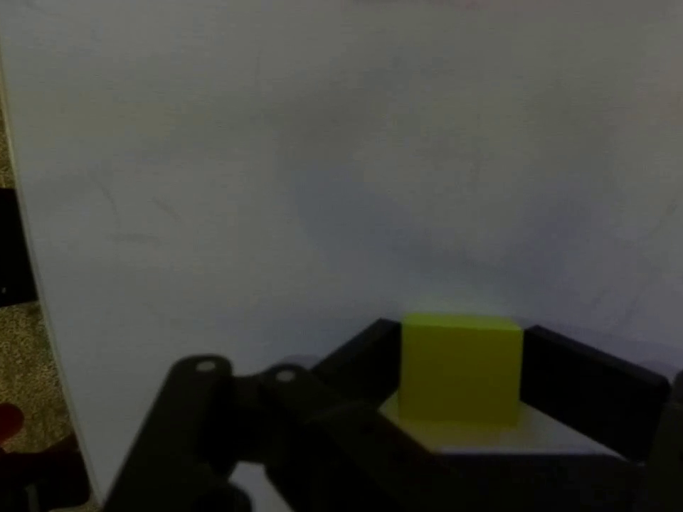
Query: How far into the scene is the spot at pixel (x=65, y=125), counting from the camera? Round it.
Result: 16 centimetres
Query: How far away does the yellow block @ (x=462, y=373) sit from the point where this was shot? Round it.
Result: 14 centimetres
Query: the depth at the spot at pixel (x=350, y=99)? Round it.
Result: 15 centimetres
